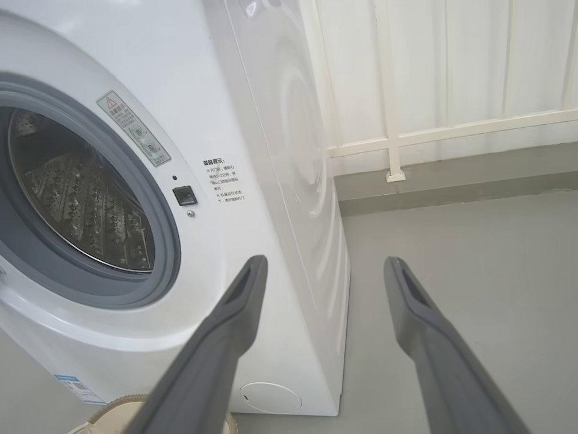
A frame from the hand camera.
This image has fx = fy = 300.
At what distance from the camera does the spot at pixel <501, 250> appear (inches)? Roughly 30.0 in.
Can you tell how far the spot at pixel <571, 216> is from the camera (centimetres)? Roughly 79.3 cm.
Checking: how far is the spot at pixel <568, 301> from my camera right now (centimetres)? Roughly 56.1 cm.
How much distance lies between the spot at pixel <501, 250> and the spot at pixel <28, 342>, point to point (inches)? Roughly 43.5 in.
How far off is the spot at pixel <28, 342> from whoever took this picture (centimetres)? Roughly 56.4 cm.
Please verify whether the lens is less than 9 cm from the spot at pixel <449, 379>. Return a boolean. True
